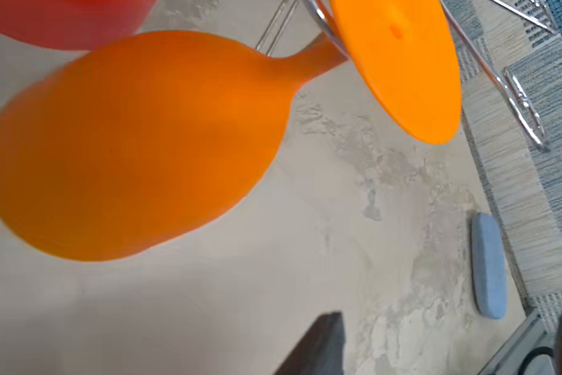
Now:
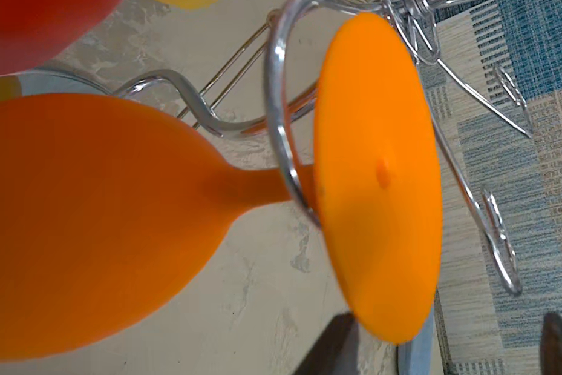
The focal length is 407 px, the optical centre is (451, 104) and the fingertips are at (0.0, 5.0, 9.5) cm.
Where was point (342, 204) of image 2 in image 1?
[363, 44]
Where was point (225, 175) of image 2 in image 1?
[278, 64]
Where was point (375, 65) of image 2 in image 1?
out of view
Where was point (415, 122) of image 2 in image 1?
out of view
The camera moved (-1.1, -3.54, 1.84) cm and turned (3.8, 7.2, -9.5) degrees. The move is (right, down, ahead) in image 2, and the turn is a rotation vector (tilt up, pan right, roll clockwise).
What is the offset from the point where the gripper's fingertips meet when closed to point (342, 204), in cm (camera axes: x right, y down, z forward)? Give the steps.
Same point in image 1: (363, 44)
Lens distortion: small, but non-square pixels can throw off triangulation
Estimated depth ≈ 7.8 cm
Right of the camera = (x − centre x) × depth / focal length = (342 − 451) × 7.8 / 407 = -2.1 cm
Down from the camera = (y − centre y) × depth / focal length = (204 − 104) × 7.8 / 407 = 1.9 cm
Offset = (right, down, depth) − fingertips = (-2.1, 1.9, 7.8) − (0.0, 5.0, 9.5) = (-2.1, -3.1, -1.7) cm
If I closed now, would that point be between the fingertips? no
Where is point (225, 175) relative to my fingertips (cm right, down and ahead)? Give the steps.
Same point in image 1: (278, 64)
Lens distortion: small
Corrected for the turn = (278, 64) rotated by (-3.8, -7.2, 9.5) degrees = (223, 55)
Parallax in y = 55 − 175 = -120 px
Pixels from centre = 55 − 104 = -49 px
Depth = (focal length × move down − pixels from centre × move ahead) / parallax = (407 × (-3.54) − (-49) × 1.84) / (-120) = (-1440.78 − (-90.16)) / (-120) = -1350.62 / (-120) = 11.3 cm
Right of the camera ≈ -6.3 cm
Down from the camera ≈ 1.8 cm
Offset = (right, down, depth) − fingertips = (-6.3, 1.8, 11.3) − (0.0, 5.0, 9.5) = (-6.3, -3.2, 1.8) cm
If I closed now, would that point be between the fingertips? no
